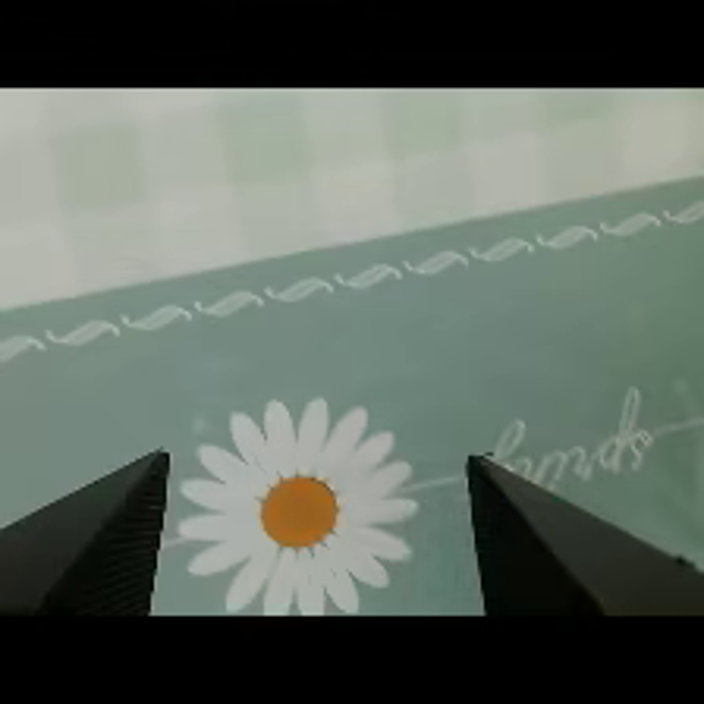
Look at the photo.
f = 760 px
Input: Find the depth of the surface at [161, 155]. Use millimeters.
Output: 350 mm
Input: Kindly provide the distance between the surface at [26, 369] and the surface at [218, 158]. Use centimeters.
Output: 13.3 cm
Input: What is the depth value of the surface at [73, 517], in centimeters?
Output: 9.2 cm
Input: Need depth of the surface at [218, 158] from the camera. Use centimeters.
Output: 35.4 cm
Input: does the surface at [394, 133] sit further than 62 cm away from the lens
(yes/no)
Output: no
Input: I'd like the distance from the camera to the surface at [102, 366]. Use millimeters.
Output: 355 mm
